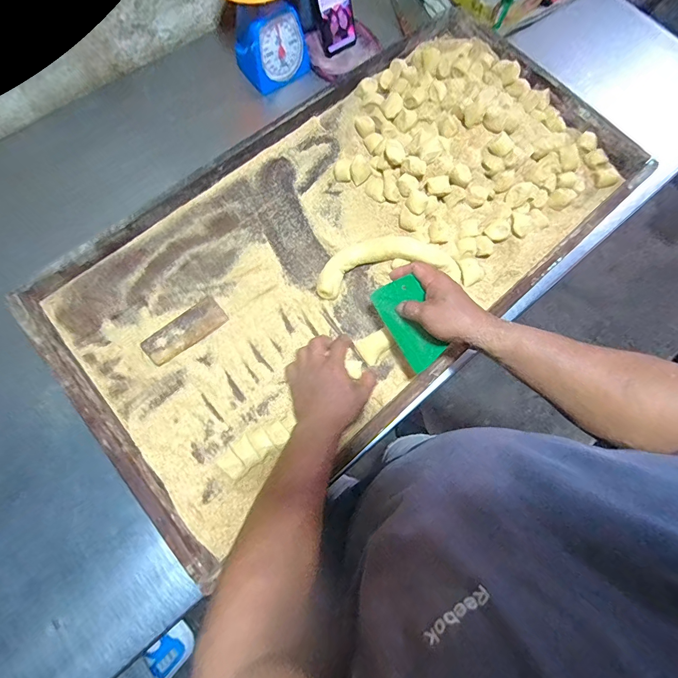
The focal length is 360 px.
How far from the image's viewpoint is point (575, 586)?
190mm

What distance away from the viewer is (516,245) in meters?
0.62

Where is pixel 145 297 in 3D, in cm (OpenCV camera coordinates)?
(-31.5, -6.8, 58.9)

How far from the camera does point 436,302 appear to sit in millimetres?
444

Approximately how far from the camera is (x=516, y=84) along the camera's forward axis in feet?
2.30

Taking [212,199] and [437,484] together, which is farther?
[212,199]

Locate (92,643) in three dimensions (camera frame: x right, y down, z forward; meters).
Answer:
(-0.328, 0.404, 0.484)

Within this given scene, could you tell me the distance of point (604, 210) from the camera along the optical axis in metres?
0.63

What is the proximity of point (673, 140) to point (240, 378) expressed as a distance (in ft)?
4.02

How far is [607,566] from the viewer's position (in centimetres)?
19.2

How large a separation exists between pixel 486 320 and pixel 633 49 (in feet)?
3.16

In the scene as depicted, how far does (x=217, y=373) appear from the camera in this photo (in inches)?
21.91

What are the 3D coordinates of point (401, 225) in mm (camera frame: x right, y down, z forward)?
(106, -194, 622)

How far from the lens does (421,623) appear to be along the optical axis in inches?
8.00

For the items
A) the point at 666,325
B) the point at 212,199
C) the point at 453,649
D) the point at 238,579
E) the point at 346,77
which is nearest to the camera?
the point at 453,649

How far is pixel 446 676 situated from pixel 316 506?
8.38 inches

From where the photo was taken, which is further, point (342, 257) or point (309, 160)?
point (309, 160)

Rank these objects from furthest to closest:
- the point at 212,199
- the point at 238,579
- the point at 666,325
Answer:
the point at 666,325 → the point at 212,199 → the point at 238,579

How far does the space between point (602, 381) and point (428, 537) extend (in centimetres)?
24.8

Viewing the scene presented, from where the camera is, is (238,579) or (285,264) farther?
(285,264)

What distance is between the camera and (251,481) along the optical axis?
51.1 centimetres

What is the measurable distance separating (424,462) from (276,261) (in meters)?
0.40

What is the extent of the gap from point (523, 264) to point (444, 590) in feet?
1.80
